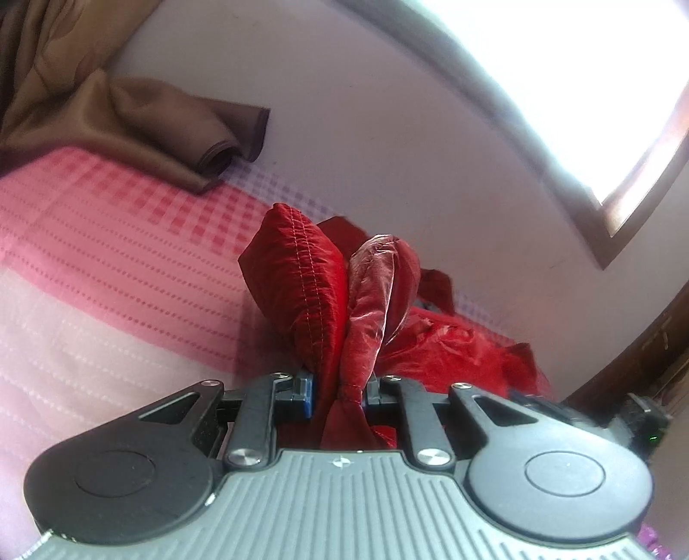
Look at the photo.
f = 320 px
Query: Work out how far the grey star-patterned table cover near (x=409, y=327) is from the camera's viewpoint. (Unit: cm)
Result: Not in view
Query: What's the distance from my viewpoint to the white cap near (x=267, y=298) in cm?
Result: White cap not found
Query: distance camera the pink checked cover near (x=108, y=259)
(Unit: cm)
Result: 22.4 cm
